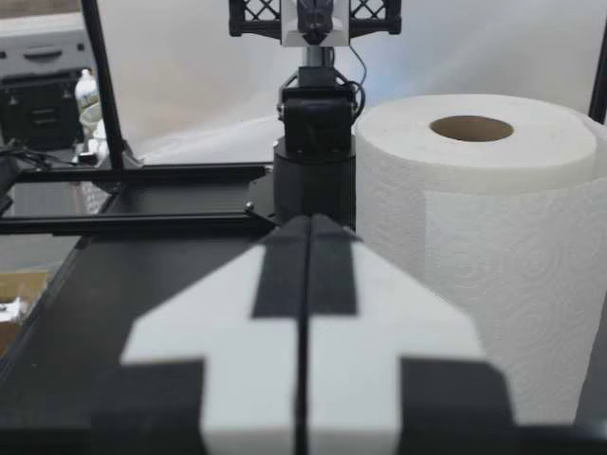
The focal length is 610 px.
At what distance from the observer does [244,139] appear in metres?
1.242

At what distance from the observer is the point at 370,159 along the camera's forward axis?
34.9cm

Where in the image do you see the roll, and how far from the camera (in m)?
[484, 246], 0.322 m

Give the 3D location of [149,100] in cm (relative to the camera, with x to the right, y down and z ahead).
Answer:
(-27.9, -25.1, 111.5)

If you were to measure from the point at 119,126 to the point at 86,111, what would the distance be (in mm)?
468

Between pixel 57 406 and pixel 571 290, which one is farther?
pixel 57 406

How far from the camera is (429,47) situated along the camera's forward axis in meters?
1.090

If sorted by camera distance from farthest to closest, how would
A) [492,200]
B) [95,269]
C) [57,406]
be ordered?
[95,269], [57,406], [492,200]

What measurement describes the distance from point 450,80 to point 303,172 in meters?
0.412

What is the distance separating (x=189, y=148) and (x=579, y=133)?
94.3 cm

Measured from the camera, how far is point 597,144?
0.343 m

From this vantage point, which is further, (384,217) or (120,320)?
(120,320)

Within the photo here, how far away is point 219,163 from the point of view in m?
1.124

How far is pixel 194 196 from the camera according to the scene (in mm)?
1034

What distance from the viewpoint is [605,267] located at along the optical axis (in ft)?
1.142

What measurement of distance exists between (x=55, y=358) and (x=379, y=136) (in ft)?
1.551

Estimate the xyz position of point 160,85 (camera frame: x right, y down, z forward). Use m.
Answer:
(-0.257, -0.277, 1.108)

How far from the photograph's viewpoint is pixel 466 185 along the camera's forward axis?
1.038ft
